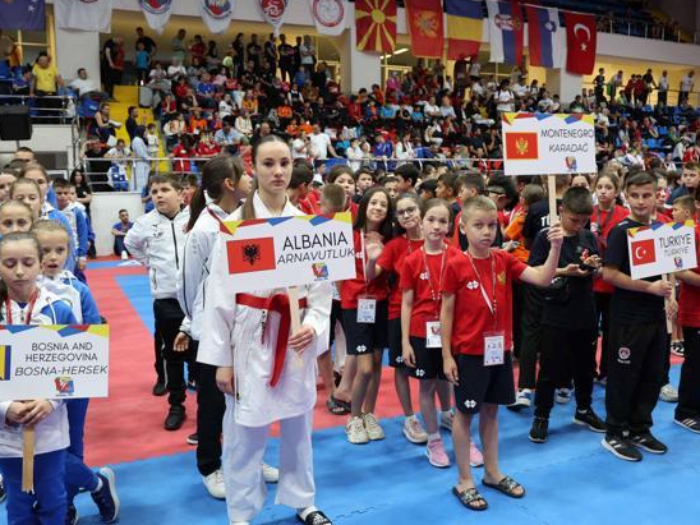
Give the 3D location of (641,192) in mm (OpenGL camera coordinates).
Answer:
(1851, 445, -3934)

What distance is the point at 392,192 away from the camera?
5.45m

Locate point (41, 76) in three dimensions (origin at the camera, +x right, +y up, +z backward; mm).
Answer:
(-7066, 4277, -14591)

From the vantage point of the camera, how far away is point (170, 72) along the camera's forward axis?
55.3 ft

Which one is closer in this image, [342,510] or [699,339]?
[342,510]

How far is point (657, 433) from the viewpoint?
4.42 m

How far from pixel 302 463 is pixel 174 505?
0.90 meters

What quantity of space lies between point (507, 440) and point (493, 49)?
1811 centimetres

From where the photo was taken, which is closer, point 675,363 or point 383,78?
point 675,363

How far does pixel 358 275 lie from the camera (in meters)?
4.46

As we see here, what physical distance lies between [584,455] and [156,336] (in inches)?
131

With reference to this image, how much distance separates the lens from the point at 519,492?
11.6ft

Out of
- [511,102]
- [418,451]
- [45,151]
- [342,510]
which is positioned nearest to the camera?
[342,510]

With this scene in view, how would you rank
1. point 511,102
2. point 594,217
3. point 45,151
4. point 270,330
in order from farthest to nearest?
point 511,102 → point 45,151 → point 594,217 → point 270,330

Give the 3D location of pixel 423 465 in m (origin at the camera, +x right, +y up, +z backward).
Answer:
(0.47, -1.29, -3.97)

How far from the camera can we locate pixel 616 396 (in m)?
4.09

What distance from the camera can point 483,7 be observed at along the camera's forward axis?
20062 millimetres

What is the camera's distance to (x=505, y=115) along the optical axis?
3.69 m

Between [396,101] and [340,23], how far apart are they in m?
2.83

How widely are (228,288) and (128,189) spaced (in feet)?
39.9

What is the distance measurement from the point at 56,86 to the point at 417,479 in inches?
570

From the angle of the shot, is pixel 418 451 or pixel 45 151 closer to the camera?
pixel 418 451

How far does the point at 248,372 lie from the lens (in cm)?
289
